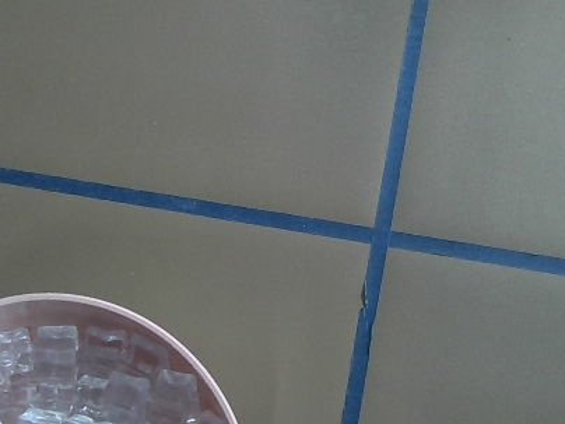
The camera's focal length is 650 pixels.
Q1. Check: the spot at pixel (81, 199) nearer than 7in to camera? Write 1 for yes and 0 for no.
A1. 0

Q2. Which is at a greater distance from the camera, the spot at pixel (228, 312) or the spot at pixel (10, 365)?
A2. The spot at pixel (228, 312) is further.

Q3. Could you estimate how far the spot at pixel (512, 93) is from the camera? A rough figure will do.
A3. The spot at pixel (512, 93) sits about 16in away.

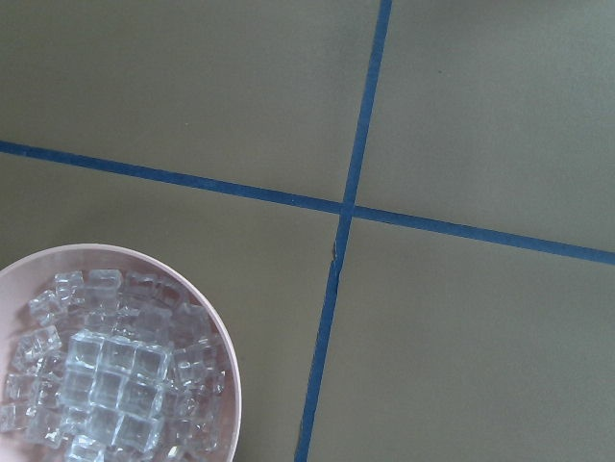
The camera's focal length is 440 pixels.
Q4. Check: the spot at pixel (366, 41) nearer than 35in to camera? Write 1 for yes and 0 for no.
A4. 1

Q5. Could you estimate how far the spot at pixel (125, 33) is from the camera? A rough figure will do.
A5. The spot at pixel (125, 33) sits about 16in away.

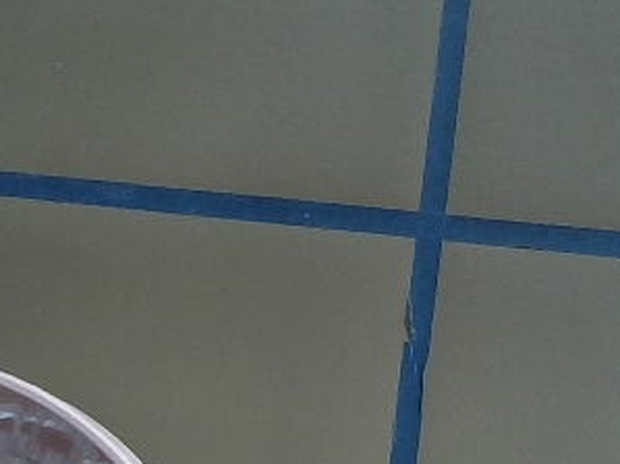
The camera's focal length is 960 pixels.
Q6. Check: the spot at pixel (351, 164) nearer than 30in to camera? Write 1 for yes and 0 for no.
A6. 1

Q7. Could you estimate how far the spot at pixel (378, 315) is from the camera? A rough figure will do.
A7. The spot at pixel (378, 315) sits about 14in away.

